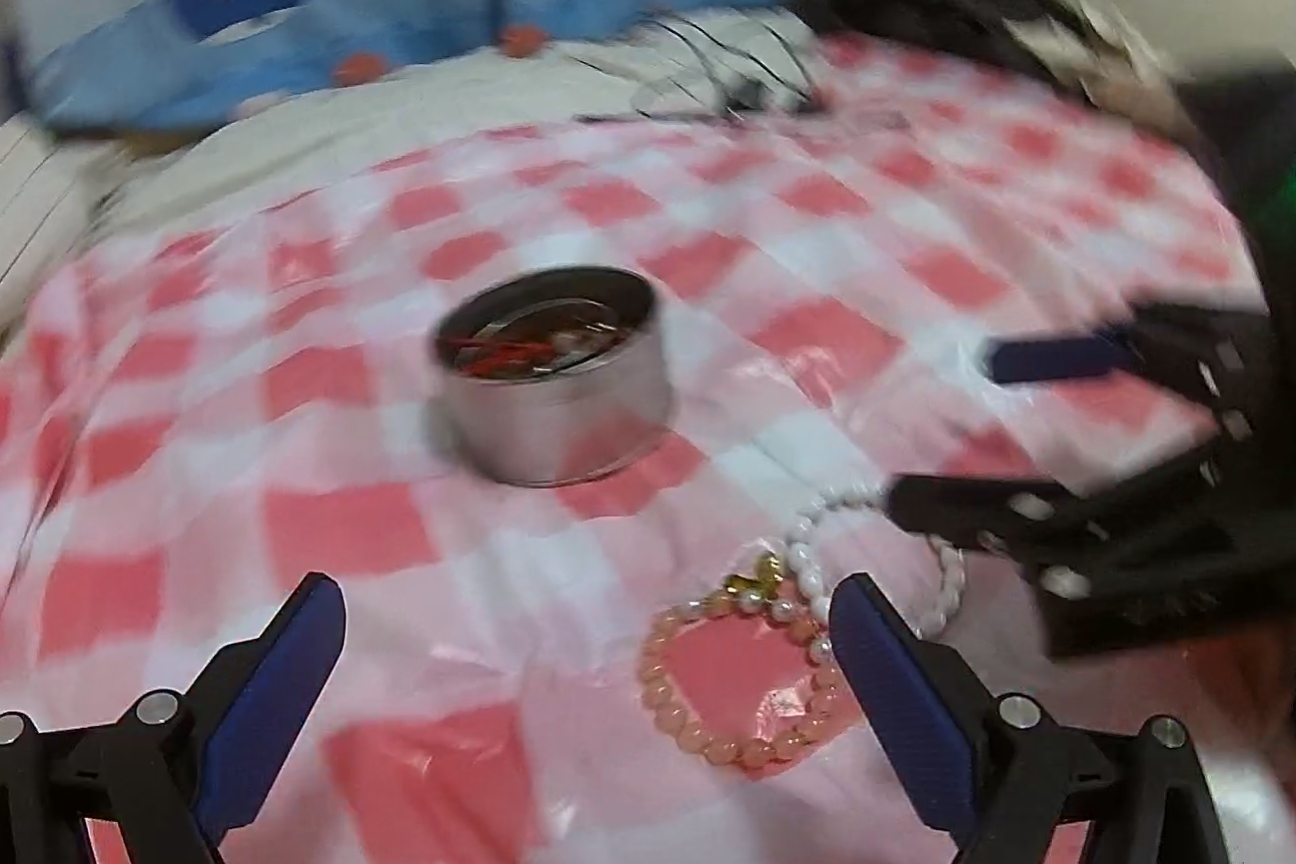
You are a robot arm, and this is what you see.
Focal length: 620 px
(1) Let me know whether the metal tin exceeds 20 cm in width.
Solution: no
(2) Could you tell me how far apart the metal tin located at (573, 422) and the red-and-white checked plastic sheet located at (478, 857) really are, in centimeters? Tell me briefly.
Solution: It's about 15.0 cm.
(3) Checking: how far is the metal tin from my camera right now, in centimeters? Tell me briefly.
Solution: I'd say 22.5 cm.
